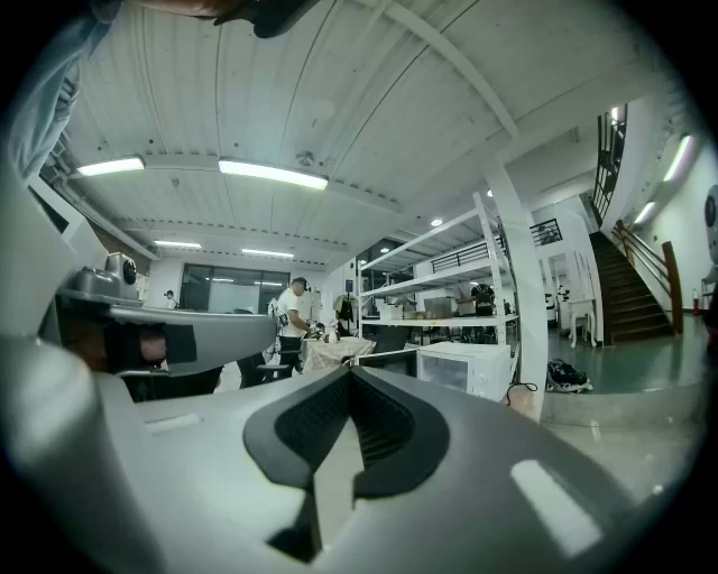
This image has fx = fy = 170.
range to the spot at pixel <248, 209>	246.2 cm.
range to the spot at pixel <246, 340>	8.2 cm.
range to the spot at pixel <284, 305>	205.9 cm.
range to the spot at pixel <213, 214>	241.8 cm.
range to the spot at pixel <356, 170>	190.9 cm.
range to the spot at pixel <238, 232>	304.9 cm.
